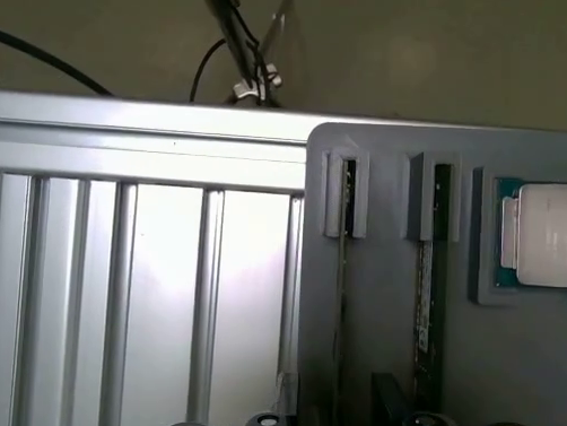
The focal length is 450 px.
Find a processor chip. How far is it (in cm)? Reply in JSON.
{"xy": [560, 236], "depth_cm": 18.2}
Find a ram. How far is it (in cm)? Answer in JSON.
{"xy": [426, 304], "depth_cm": 18.5}
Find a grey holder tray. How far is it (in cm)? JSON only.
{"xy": [528, 396], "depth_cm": 19.3}
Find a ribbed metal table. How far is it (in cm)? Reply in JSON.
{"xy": [111, 315], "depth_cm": 20.0}
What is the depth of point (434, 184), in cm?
17.8
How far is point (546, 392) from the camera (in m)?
0.193
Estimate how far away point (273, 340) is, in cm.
20.0
